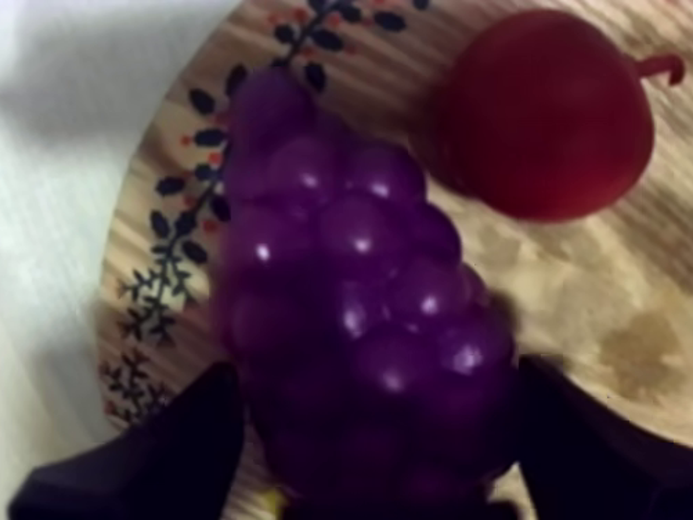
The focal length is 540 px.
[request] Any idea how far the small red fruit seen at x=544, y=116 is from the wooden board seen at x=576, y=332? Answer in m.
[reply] 0.081
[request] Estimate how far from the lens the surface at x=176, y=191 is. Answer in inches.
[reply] 5.5
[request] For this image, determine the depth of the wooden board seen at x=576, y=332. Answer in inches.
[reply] 6.0
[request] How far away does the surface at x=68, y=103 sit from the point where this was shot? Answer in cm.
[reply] 14.4
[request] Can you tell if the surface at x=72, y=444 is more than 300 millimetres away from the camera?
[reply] no
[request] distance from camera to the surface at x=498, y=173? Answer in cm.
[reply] 11.0
